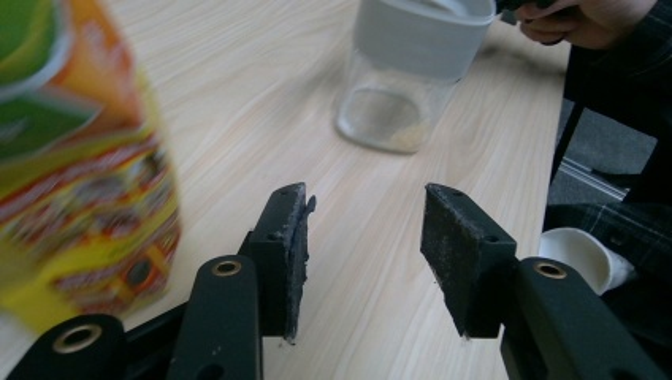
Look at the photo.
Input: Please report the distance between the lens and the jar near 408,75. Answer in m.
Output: 0.200 m
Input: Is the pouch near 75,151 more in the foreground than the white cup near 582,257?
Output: yes
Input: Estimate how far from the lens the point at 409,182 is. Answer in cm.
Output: 24.0 cm
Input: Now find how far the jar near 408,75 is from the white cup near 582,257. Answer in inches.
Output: 9.4 in
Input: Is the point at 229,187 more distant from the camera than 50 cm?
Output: no
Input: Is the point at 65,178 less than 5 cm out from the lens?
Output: no
